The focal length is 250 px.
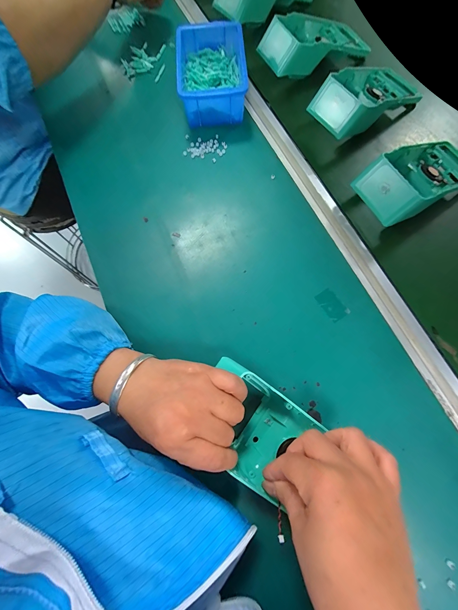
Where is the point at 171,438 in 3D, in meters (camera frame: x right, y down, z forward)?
(-0.043, 0.100, 0.187)

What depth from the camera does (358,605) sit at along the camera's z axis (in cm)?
13.0

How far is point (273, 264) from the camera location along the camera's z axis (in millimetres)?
326

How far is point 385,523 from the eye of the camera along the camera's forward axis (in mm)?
157

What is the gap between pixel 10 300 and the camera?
0.888 feet

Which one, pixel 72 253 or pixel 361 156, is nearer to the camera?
pixel 361 156

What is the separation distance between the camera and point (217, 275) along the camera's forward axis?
0.32m

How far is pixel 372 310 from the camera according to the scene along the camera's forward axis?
0.30 m

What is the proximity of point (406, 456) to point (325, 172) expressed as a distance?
37.0 cm

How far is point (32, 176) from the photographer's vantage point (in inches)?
20.77

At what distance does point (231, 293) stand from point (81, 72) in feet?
1.43

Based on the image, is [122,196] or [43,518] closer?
[43,518]

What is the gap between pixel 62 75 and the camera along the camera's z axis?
0.37m

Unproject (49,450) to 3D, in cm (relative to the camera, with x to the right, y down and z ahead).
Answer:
(-11.7, 9.5, 16.4)

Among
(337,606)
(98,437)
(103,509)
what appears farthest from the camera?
(98,437)

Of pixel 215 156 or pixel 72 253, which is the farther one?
pixel 72 253

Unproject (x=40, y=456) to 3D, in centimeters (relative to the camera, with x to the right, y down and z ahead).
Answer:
(-11.9, 9.6, 16.0)

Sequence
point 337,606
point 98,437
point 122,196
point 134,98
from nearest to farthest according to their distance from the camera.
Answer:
point 337,606
point 98,437
point 122,196
point 134,98

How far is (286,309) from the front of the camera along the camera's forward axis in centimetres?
30.9

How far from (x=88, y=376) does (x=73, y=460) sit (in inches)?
3.10

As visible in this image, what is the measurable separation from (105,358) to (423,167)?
466 millimetres

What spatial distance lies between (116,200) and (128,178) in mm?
52

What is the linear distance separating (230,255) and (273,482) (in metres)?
0.25
